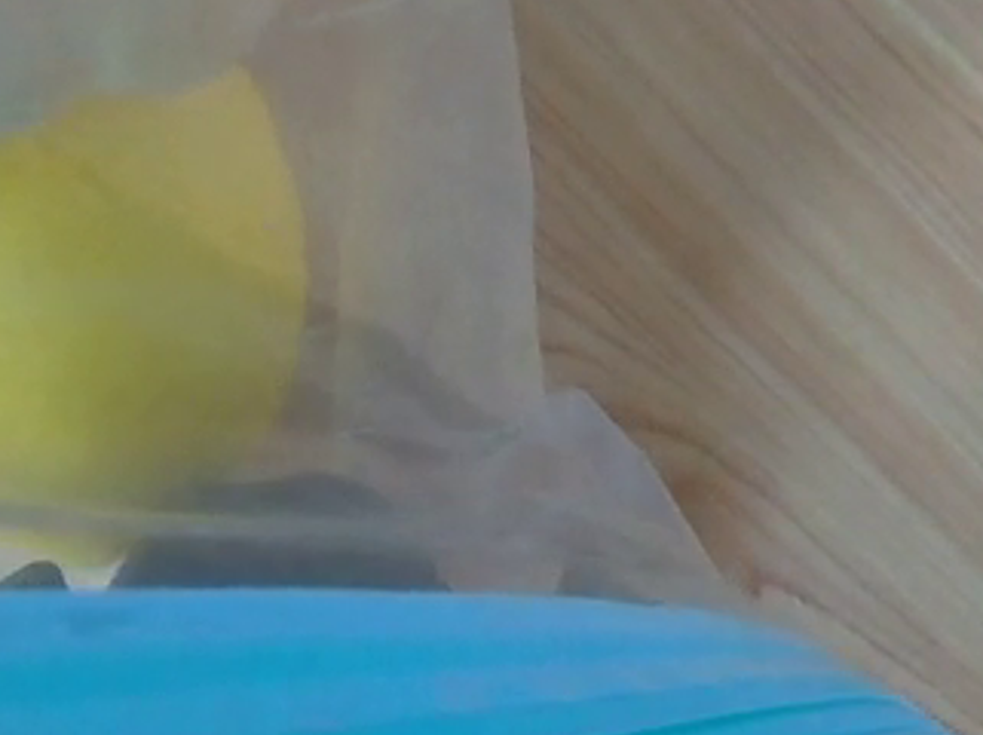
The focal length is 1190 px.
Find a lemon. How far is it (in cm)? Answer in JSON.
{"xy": [81, 289], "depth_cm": 19.7}
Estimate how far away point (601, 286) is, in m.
0.196
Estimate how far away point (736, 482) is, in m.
0.194
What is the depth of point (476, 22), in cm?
19.5
